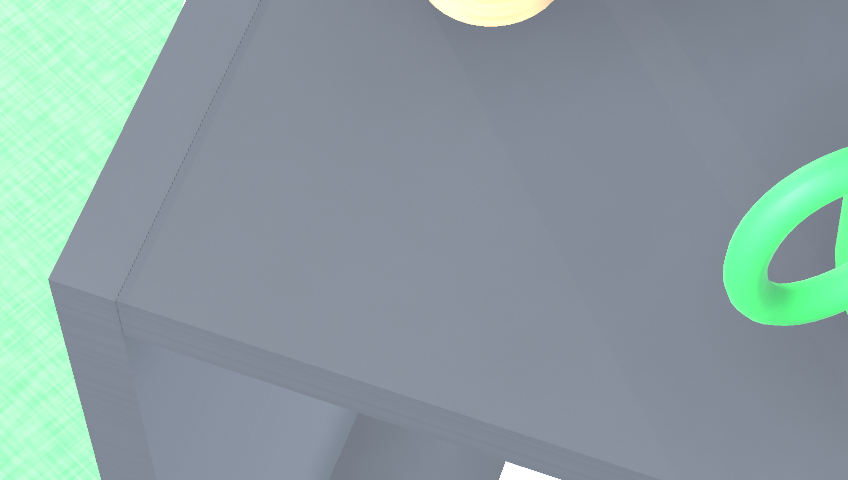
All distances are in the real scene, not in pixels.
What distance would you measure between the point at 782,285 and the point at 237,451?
251 mm

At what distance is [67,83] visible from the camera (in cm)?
120.8

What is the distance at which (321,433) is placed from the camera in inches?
42.29

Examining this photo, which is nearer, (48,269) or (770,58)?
(770,58)

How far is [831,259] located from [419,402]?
4.19 inches

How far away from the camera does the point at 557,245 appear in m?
0.813

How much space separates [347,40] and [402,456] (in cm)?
29.3

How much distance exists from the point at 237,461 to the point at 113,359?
0.145m

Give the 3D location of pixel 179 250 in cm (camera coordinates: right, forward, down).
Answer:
(-6.0, 81.6, 0.3)

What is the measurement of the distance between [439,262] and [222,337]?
0.183ft

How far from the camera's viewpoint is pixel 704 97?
0.833m

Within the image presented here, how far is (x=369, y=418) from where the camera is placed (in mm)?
1117

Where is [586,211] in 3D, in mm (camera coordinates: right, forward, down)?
(40, 818, -7)

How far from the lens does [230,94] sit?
83.8 centimetres

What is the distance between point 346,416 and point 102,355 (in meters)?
0.271

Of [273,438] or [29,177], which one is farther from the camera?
[29,177]

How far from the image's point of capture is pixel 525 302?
80.6 centimetres

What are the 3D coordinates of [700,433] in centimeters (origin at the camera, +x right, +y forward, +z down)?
(6.5, 78.7, 4.6)

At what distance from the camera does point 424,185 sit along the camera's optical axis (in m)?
0.823

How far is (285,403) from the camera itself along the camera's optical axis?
1013 millimetres

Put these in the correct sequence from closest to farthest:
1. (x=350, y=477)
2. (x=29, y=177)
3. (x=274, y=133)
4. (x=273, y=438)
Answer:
(x=274, y=133) < (x=273, y=438) < (x=350, y=477) < (x=29, y=177)

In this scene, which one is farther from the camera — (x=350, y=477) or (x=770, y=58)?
(x=350, y=477)

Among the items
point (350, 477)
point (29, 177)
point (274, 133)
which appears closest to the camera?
point (274, 133)
